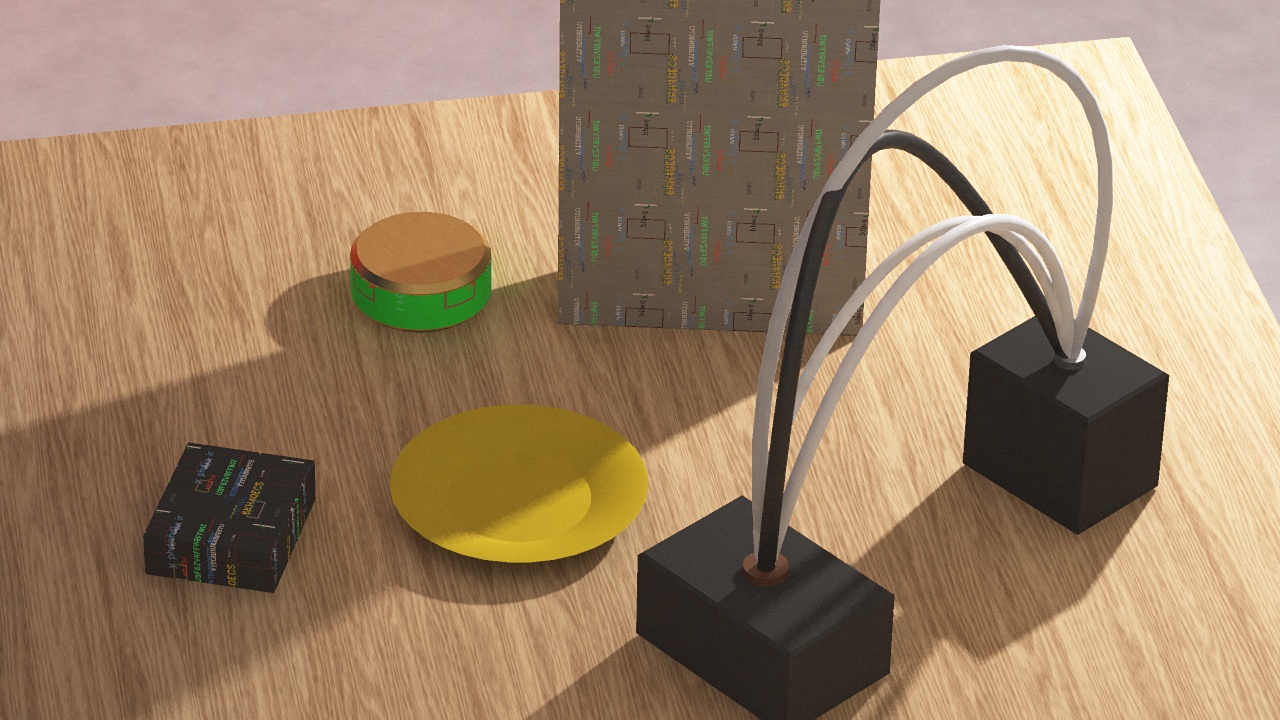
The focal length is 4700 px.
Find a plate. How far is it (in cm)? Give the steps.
Location: (519, 483)
Endpoints: (390, 483), (647, 483)
Apparent span = 647 - 390 = 257 px
Actual span ≈ 14.6 cm
Distance from the camera = focal length * actual span / apparent span = 4700 * 14.6 / 257 = 267.0 cm
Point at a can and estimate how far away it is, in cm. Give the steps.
Location: (420, 271)
Endpoints: (351, 272), (490, 272)
Apparent span = 490 - 351 = 139 px
Actual span ≈ 8.3 cm
Distance from the camera = focal length * actual span / apparent span = 4700 * 8.3 / 139 = 280.6 cm
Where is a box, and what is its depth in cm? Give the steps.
Location: (230, 517)
Endpoints: (157, 506), (302, 528)
Apparent span = sqrt((302 - 157)^2 + (528 - 506)^2) = 147 px
Actual span ≈ 8.2 cm
Distance from the camera = focal length * actual span / apparent span = 4700 * 8.2 / 147 = 262.2 cm
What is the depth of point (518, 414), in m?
2.729
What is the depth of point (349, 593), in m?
2.615
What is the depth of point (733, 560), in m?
2.550
